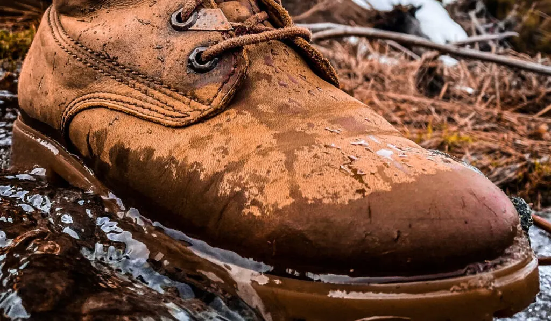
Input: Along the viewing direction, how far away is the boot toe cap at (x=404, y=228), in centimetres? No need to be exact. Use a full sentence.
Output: The camera is separated from the boot toe cap at (x=404, y=228) by 31cm.
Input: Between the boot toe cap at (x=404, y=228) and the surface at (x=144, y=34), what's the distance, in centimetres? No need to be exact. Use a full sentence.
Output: Going straight from the boot toe cap at (x=404, y=228) to the surface at (x=144, y=34) covers 16cm.
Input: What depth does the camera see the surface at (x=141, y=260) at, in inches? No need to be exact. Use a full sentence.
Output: The range from the camera to the surface at (x=141, y=260) is 13in.
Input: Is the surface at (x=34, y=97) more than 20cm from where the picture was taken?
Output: yes
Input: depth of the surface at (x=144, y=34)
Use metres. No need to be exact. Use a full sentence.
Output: In camera coordinates, the surface at (x=144, y=34) has a depth of 0.37m.
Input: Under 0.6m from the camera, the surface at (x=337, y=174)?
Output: yes
